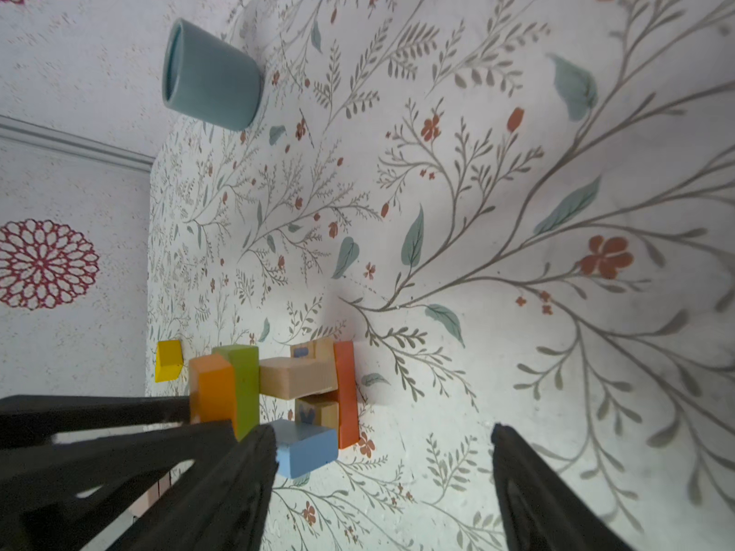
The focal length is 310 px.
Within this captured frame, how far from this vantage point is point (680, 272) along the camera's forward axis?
0.313 feet

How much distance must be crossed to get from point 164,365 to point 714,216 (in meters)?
0.57

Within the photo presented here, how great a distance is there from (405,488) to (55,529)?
15.1 cm

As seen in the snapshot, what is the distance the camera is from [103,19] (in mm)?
459

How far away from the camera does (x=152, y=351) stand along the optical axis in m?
0.63

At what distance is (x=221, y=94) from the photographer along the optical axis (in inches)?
12.04

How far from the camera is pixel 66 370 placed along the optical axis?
0.65 meters

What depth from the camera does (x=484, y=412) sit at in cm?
14.2

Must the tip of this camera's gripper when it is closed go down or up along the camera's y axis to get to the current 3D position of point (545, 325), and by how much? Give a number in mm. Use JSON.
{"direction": "up", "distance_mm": 29}

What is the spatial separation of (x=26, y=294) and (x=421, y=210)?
2.706 feet

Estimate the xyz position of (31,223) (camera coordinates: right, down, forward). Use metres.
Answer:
(-0.665, -0.098, 0.649)

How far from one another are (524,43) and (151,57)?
2.049 ft

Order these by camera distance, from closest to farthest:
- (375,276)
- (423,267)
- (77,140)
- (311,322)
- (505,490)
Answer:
(505,490) < (423,267) < (375,276) < (311,322) < (77,140)

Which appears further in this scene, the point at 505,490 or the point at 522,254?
the point at 522,254

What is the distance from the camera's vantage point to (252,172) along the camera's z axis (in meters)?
0.34

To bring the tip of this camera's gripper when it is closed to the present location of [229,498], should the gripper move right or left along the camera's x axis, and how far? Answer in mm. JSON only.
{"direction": "left", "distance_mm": 34}

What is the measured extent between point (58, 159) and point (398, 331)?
2.907 feet

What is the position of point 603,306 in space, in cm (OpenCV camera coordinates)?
(8.8, 1.1, 11.0)

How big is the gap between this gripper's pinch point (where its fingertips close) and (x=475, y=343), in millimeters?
72

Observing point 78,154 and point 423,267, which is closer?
point 423,267

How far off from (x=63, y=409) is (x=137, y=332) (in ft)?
2.37

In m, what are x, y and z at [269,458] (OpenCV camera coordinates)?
(-0.028, 0.050, 0.093)

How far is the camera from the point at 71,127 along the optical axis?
0.66 metres

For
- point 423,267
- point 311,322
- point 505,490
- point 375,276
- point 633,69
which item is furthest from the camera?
point 311,322

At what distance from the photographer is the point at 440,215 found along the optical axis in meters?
0.16

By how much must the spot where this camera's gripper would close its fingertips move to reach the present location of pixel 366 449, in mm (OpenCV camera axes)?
(-4, 54, 101)
